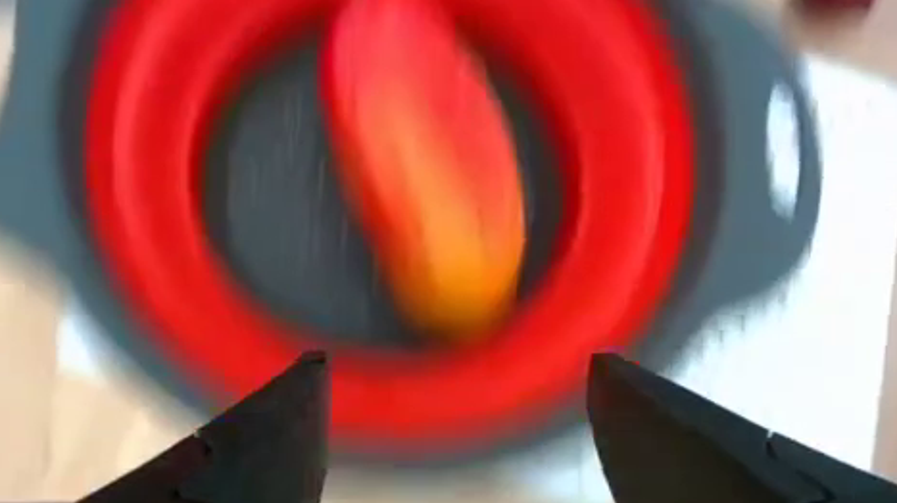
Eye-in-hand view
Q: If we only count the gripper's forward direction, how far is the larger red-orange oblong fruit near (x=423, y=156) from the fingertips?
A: Approx. 4.0 in.
